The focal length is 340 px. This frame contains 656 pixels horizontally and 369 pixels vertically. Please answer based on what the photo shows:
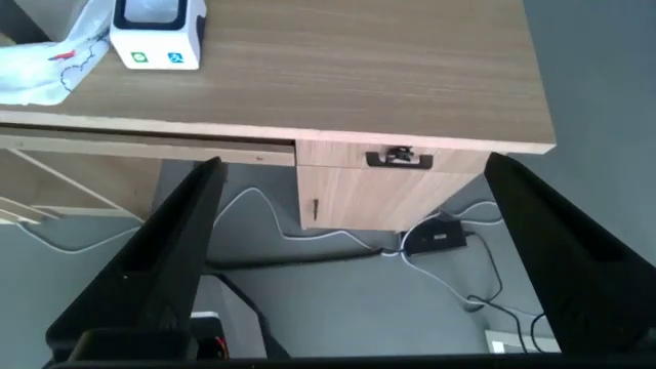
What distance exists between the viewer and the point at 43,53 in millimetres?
366

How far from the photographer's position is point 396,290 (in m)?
1.104

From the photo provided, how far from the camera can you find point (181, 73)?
15.89 inches

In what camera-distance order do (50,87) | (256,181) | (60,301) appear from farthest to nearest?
(256,181) → (60,301) → (50,87)

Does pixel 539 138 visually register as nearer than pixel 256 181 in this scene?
Yes

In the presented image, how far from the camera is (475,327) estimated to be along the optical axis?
109.1 centimetres

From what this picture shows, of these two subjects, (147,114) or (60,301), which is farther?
(60,301)

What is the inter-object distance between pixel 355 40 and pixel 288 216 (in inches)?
30.77

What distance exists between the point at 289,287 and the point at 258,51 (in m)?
0.830

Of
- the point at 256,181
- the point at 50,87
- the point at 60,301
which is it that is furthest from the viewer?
the point at 256,181

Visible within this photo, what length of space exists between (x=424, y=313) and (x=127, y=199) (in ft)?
3.173

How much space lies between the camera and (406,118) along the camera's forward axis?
16.52 inches

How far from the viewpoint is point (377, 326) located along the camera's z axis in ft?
3.503

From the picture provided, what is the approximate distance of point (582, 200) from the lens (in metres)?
1.136

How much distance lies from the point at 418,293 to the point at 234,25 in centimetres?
98.2

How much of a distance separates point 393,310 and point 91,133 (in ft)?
3.148

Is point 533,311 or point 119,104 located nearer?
point 119,104

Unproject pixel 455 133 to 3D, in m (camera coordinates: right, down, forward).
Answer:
(0.162, -0.061, 0.425)

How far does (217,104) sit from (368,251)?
2.788ft

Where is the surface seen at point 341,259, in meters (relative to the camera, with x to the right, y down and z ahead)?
(0.046, 0.261, 1.118)

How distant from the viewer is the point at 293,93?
16.15 inches

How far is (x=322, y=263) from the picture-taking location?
1.109 m

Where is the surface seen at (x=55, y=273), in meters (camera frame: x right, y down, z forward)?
(-0.700, 0.236, 0.848)
